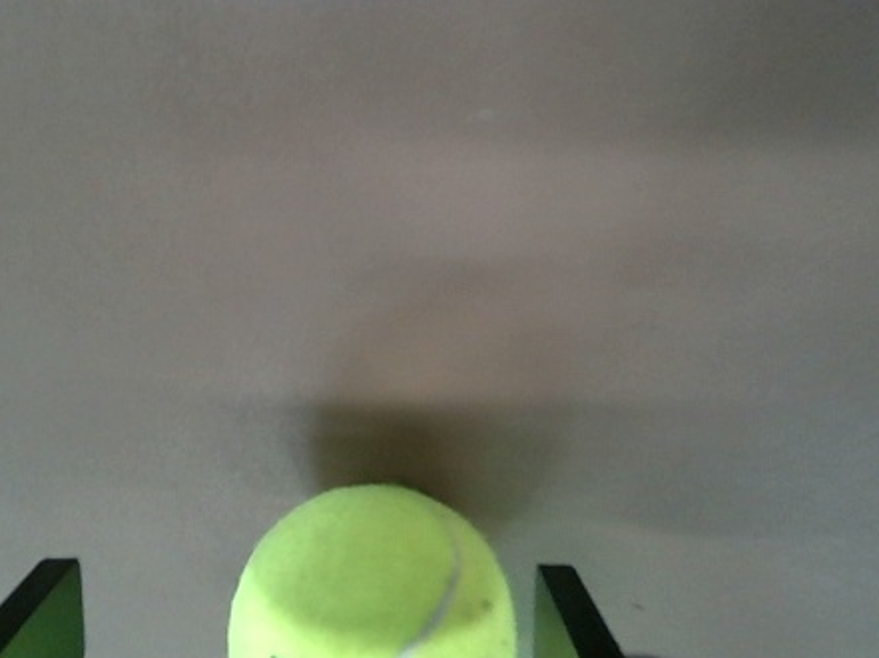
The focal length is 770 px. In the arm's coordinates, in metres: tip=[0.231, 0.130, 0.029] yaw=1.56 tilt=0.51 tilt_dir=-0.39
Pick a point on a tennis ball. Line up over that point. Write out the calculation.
Tennis ball: at (371, 625)
Spot straight below the gripper: (314, 581)
Gap right in the picture ≈ 0.015 m
Gap up in the picture ≈ 0.007 m, ignoring height (the point only appears below the landing spot because of the viewpoint)
Picture right, in the arm's axes = (cos(yaw), sin(yaw)) = (cos(1.56), sin(1.56)) = (0.011, 1.000)
Picture up, in the arm's axes = (-sin(yaw), cos(yaw)) = (-1.000, 0.011)
Move = gap right × picture right + gap up × picture up = 0.015 × (0.011, 1.000) + 0.007 × (-1.000, 0.011) = (-0.007, 0.015) m
New position = tip + move = (0.231, 0.130) + (-0.007, 0.015) = (0.224, 0.145) m
Length of the move = √((-0.007)² + 0.015²) = 0.017 m
Already lined up (within 0.02 m)? 0.017 < 0.02, so yes
